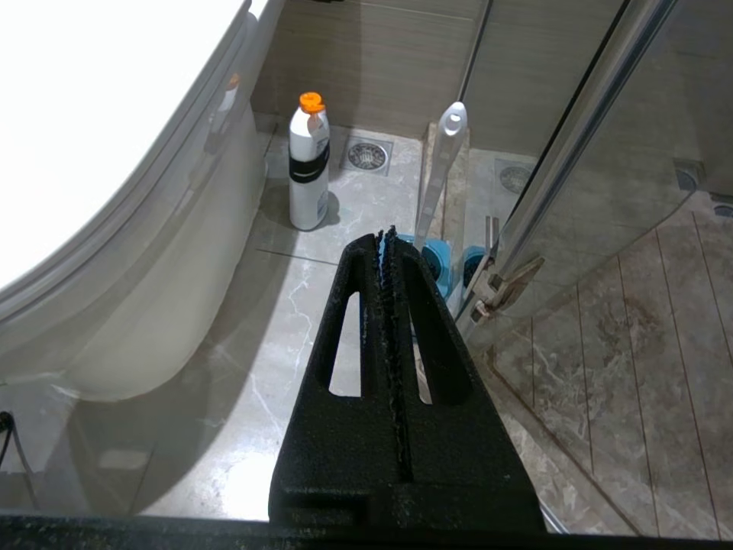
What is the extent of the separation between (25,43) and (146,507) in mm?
523

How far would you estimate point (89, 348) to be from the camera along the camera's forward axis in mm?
517

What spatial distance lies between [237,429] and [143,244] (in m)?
0.335

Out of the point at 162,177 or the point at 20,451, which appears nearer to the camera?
the point at 162,177

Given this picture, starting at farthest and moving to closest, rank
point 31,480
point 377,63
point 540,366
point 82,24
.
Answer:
1. point 377,63
2. point 540,366
3. point 31,480
4. point 82,24

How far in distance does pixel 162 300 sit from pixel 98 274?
0.218 meters

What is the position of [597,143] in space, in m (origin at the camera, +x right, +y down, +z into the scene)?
(0.152, -0.088, 0.341)

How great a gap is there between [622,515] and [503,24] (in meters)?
0.699

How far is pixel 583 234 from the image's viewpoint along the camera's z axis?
459mm

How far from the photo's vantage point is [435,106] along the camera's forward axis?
959 mm

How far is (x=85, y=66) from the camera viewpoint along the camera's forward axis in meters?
0.418

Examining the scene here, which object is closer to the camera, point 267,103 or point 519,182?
point 519,182

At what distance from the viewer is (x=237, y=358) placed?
0.694 meters

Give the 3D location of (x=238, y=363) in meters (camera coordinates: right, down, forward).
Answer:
(-0.186, 0.126, 0.690)

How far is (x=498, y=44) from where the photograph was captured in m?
0.779

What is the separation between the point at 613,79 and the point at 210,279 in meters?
0.554

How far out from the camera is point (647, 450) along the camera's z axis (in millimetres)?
678

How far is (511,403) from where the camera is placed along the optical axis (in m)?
0.700

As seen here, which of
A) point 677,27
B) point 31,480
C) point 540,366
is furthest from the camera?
point 540,366

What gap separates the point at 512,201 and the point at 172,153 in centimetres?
29.8

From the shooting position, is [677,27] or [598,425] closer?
[677,27]

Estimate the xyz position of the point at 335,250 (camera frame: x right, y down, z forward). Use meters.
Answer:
(-0.057, -0.040, 0.810)

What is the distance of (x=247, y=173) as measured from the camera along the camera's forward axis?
0.761 metres
